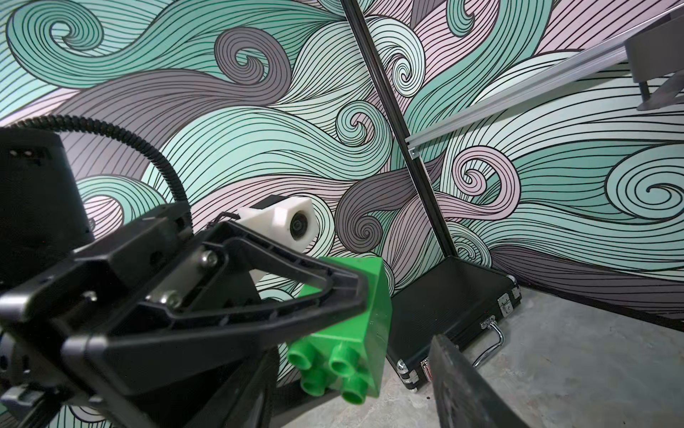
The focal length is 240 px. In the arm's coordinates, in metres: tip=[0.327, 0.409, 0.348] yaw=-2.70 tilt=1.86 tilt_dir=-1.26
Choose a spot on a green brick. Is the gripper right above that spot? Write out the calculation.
Green brick: pixel (324, 352)
Spot straight below the gripper: (349, 348)
Gap right in the image: about -0.008 m
Gap up in the image: about -0.004 m
Image right, in the arm's axes = (cos(yaw), sin(yaw)) = (cos(-2.70), sin(-2.70)) = (-0.904, -0.427)
Image up, in the arm's axes = (-sin(yaw), cos(yaw)) = (0.427, -0.904)
Move = gap right * image right + gap up * image up = -0.008 * (-0.904, -0.427) + (-0.004) * (0.427, -0.904) = (0.006, 0.007) m
New position = tip + move = (0.327, 0.409) + (0.006, 0.007) = (0.333, 0.416) m
Length of the move = sqrt(0.006^2 + 0.007^2) = 0.009 m
Lined up (within 0.02 m)? 0.009 < 0.02, so yes
